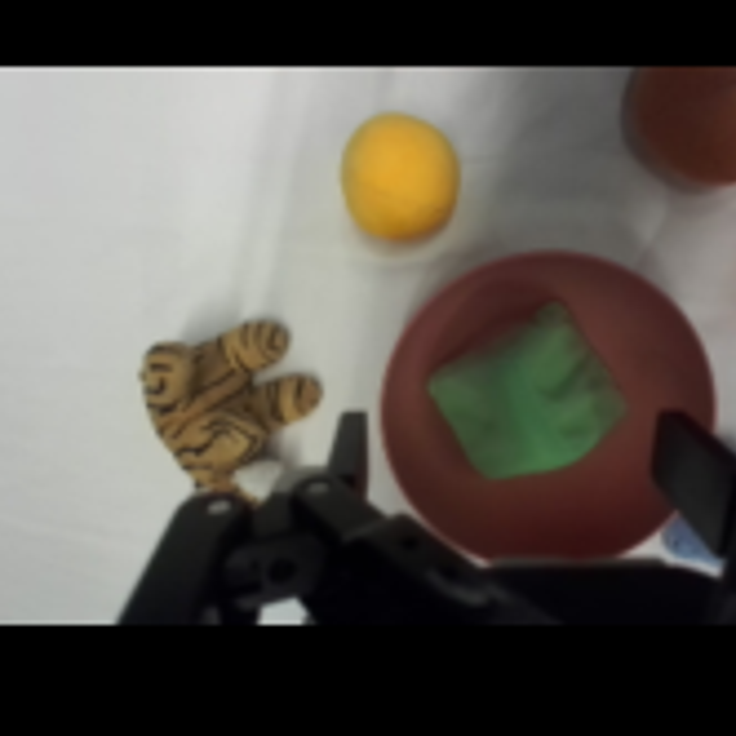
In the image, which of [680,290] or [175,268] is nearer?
[680,290]

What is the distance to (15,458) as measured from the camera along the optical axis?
1.359 ft

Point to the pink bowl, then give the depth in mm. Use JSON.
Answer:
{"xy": [436, 463], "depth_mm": 325}

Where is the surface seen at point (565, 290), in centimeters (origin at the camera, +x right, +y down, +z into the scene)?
(11.5, -4.5, 30.1)

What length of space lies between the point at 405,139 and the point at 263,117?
119mm

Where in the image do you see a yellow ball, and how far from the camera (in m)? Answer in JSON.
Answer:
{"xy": [401, 179], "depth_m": 0.270}

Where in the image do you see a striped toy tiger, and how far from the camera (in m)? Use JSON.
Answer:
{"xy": [219, 401], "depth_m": 0.333}

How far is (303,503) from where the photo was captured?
10.4cm

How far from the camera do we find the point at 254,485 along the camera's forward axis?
0.332 m

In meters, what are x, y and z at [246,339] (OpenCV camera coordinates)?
(-0.076, -0.018, 0.347)

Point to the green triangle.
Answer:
(525, 396)

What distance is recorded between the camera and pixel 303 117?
0.336m

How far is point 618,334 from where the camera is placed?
12.15 inches

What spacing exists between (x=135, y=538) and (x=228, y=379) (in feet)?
0.515

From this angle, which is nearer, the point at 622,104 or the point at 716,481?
the point at 716,481

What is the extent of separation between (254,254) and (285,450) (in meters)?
0.134

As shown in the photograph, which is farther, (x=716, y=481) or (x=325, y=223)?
(x=325, y=223)

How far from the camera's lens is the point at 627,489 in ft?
1.008

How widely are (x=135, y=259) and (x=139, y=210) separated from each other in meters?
0.032

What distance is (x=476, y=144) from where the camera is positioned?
322mm

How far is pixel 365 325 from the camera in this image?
13.94 inches
